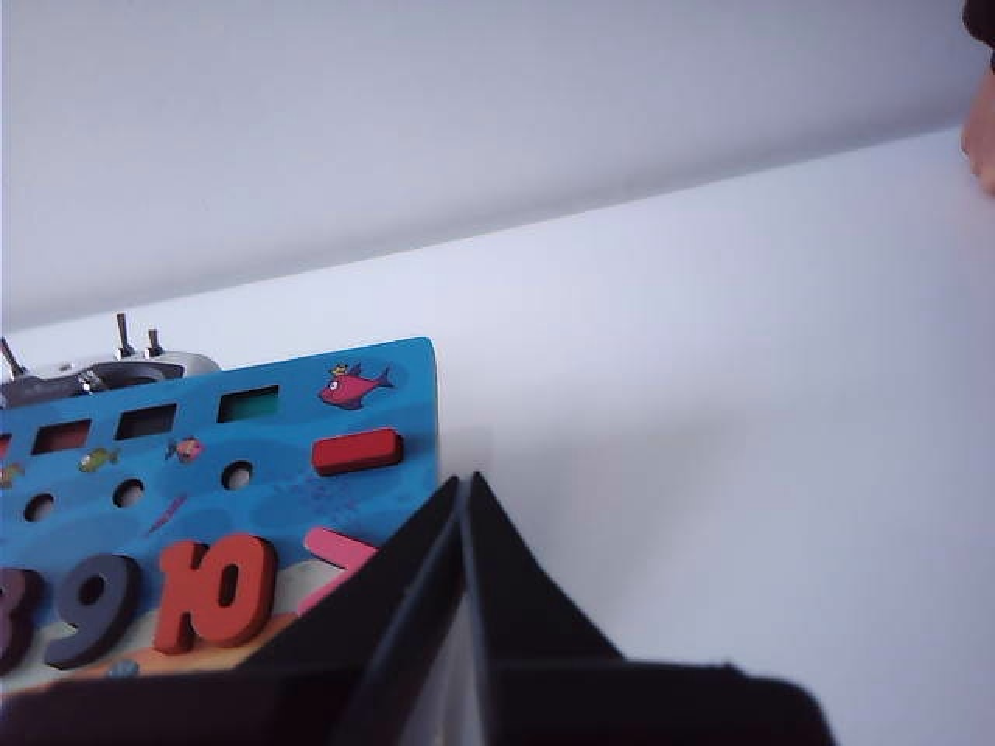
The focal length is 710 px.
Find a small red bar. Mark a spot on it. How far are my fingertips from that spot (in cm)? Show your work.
Where the fingertips would meet: at (464, 496), depth ≈ 13.7 cm
Small red bar: at (370, 449), depth ≈ 26.0 cm
Ahead = object depth − fingertip depth = 26.0 − 13.7 = 12.3 cm
Right of the fingertips ≈ -4.2 cm
Down from the fingertips ≈ 0.4 cm
Total distance = √(ahead² + right² + down²) = √(12.3² + (-4.2)² + 0.4²) = 13.0 cm
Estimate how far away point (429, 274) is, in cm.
52.3
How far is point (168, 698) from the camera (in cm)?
6.0
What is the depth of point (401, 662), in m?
0.092
